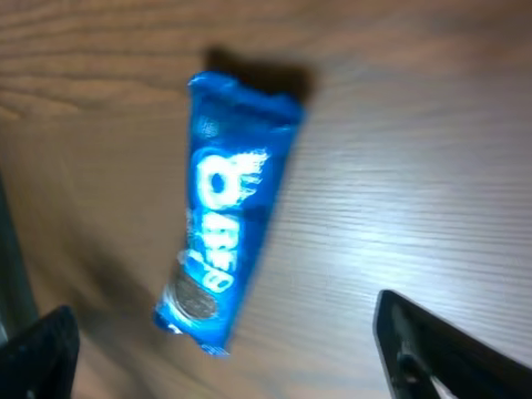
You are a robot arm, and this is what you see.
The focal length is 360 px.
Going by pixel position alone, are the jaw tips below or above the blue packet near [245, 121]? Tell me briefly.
The jaw tips appear below the blue packet near [245, 121] in the image.
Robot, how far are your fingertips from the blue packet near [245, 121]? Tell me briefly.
It measures 4.1 inches.
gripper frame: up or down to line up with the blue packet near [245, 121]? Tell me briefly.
The gripper should go up.
